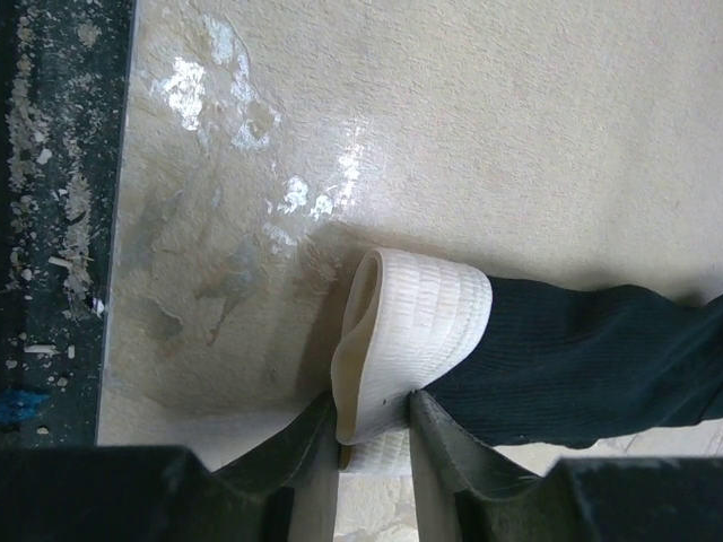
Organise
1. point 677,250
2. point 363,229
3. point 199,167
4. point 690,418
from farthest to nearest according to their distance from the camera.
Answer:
1. point 690,418
2. point 677,250
3. point 363,229
4. point 199,167

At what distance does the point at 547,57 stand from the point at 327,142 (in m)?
0.07

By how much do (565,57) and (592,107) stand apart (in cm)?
2.2

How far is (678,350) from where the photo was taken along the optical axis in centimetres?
20.3

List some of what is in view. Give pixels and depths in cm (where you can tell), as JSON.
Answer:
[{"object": "band", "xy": [421, 316]}, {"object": "black cloth", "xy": [595, 355], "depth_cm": 18.4}]

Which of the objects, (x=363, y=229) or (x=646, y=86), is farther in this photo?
(x=646, y=86)

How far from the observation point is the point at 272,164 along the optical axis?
119 millimetres

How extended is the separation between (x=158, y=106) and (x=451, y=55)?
0.244 feet

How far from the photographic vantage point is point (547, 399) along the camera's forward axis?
17.9 centimetres

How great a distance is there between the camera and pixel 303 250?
13.1 cm

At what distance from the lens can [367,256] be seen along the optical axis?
5.23 inches

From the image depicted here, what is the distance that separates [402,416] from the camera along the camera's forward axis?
14.2cm

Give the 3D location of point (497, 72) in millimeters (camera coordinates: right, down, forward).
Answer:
(39, -56, 138)

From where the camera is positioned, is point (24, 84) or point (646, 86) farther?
point (646, 86)

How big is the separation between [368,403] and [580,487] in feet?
0.33

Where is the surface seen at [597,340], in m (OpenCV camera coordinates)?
(0.089, 0.026, 0.181)

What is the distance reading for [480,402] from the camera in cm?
16.8

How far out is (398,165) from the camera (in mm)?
134
